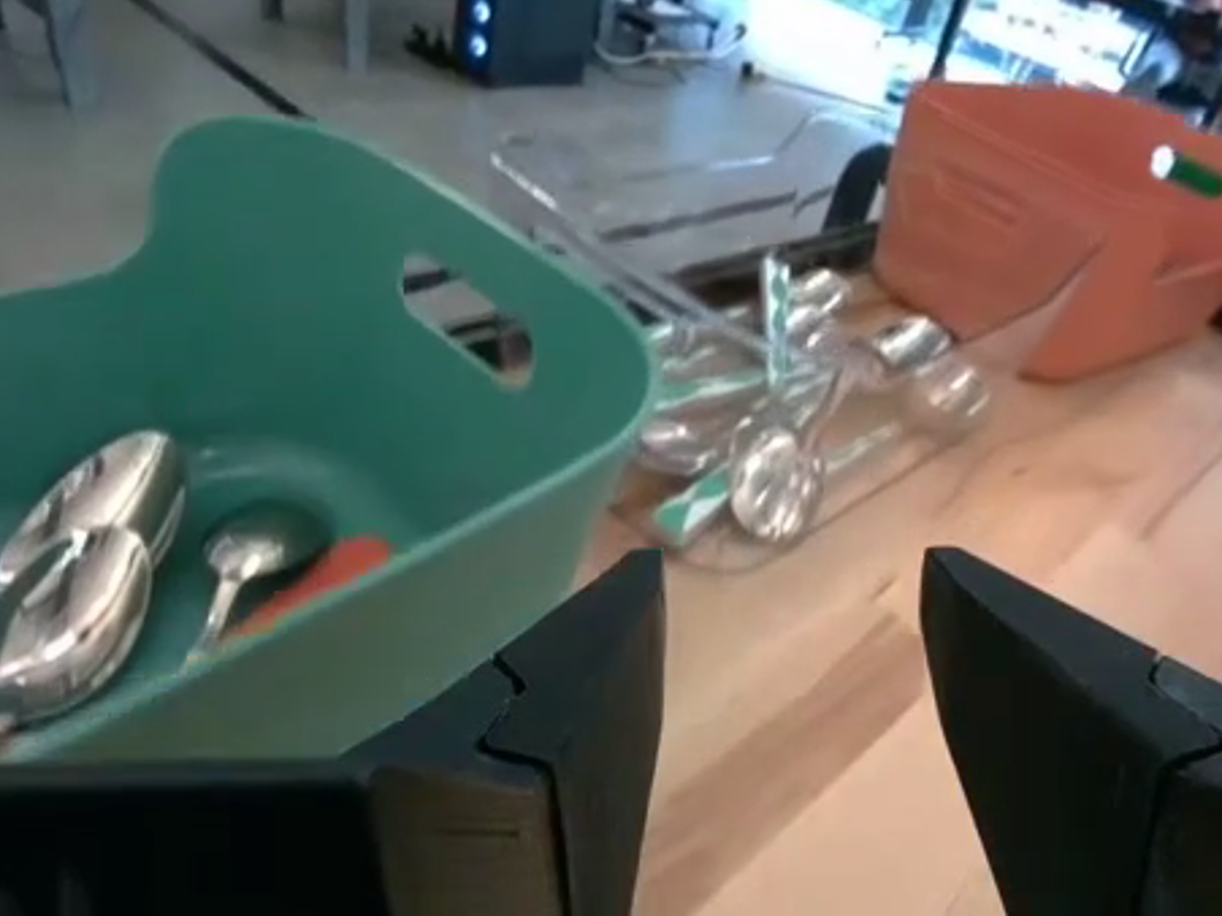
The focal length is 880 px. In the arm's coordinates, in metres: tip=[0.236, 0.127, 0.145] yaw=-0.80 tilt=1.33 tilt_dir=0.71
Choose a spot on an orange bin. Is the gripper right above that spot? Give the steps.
Orange bin: at (1082, 220)
Going straight down, the gripper lands: below the picture
Gap right in the picture ≈ 0.185 m
Gap up in the picture ≈ 0.344 m
Picture right, in the arm's axes = (cos(yaw), sin(yaw)) = (cos(-0.80), sin(-0.80)) = (0.697, -0.717)
Picture up, in the arm's axes = (-sin(yaw), cos(yaw)) = (0.717, 0.697)
Move = gap right · picture right + gap up · picture up = 0.185 · (0.697, -0.717) + 0.344 · (0.717, 0.697) = (0.376, 0.107) m
New position = tip + move = (0.236, 0.127) + (0.376, 0.107) = (0.612, 0.234) m
Length of the move = √(0.376² + 0.107²) = 0.391 m
Lined up (within 0.02 m)? 0.391 ≥ 0.02, so no
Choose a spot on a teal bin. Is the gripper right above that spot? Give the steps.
Teal bin: at (247, 342)
Going straight down, the gripper lands: below the picture
Gap right in the picture ≈ -0.145 m
Gap up in the picture ≈ 0.174 m
Picture right, in the arm's axes = (cos(yaw), sin(yaw)) = (cos(-0.80), sin(-0.80)) = (0.697, -0.717)
Picture up, in the arm's axes = (-sin(yaw), cos(yaw)) = (0.717, 0.697)
Move = gap right · picture right + gap up · picture up = -0.145 · (0.697, -0.717) + 0.174 · (0.717, 0.697) = (0.024, 0.225) m
New position = tip + move = (0.236, 0.127) + (0.024, 0.225) = (0.260, 0.352) m
Length of the move = √(0.024² + 0.225²) = 0.226 m
Lined up (within 0.02 m)? 0.226 ≥ 0.02, so no
